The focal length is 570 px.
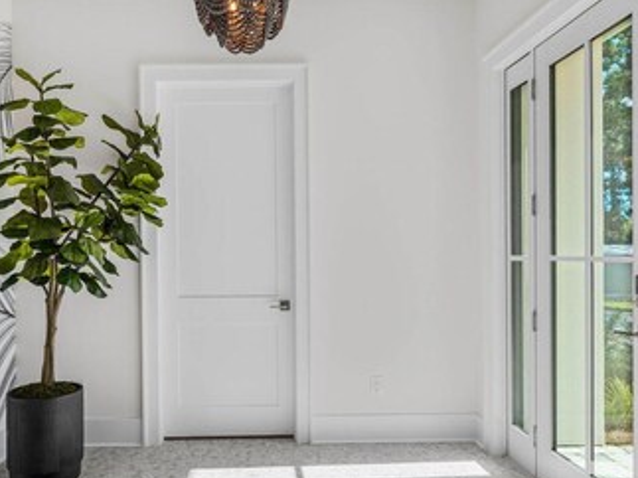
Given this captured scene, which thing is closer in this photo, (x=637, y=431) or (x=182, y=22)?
(x=637, y=431)

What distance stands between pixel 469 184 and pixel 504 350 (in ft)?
3.32

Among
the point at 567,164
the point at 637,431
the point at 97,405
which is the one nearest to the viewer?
the point at 637,431

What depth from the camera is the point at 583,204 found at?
101 inches

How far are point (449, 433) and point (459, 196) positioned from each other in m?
1.44

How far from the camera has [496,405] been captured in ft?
11.0

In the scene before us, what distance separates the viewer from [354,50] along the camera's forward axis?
140 inches

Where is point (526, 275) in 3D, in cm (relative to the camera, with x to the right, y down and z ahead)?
(106, 20, 309)

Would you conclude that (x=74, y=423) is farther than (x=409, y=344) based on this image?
No

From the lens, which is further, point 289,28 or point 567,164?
point 289,28

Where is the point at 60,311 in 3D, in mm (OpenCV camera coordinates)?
(-1565, 436, 3311)

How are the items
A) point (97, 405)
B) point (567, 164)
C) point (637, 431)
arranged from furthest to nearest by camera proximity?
point (97, 405), point (567, 164), point (637, 431)

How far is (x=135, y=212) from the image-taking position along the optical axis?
299cm

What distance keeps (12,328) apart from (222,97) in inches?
73.3

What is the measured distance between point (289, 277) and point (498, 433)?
1.50m

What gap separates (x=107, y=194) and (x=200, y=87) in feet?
3.13

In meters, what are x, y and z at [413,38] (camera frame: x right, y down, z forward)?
(0.56, -1.21, 3.61)

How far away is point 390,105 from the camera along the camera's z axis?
357 cm

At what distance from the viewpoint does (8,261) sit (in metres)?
2.69

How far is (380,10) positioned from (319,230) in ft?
4.51

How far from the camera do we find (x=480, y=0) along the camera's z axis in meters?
3.57

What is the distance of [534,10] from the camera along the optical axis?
2.90 m

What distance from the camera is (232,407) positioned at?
353cm
